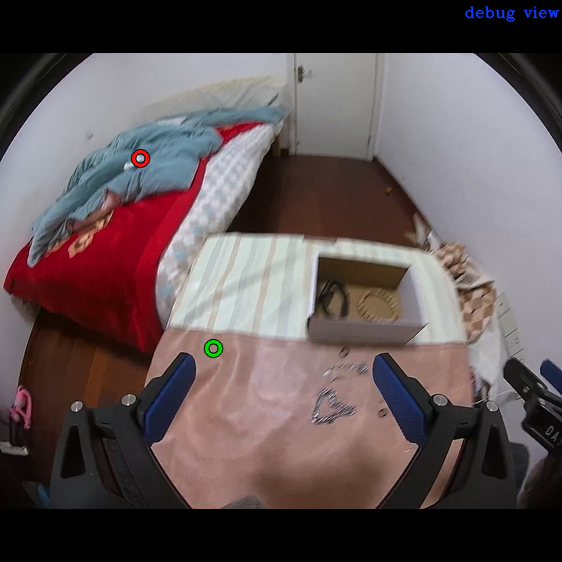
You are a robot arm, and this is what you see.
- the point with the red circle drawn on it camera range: 56.3 cm
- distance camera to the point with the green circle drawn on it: 32.3 cm
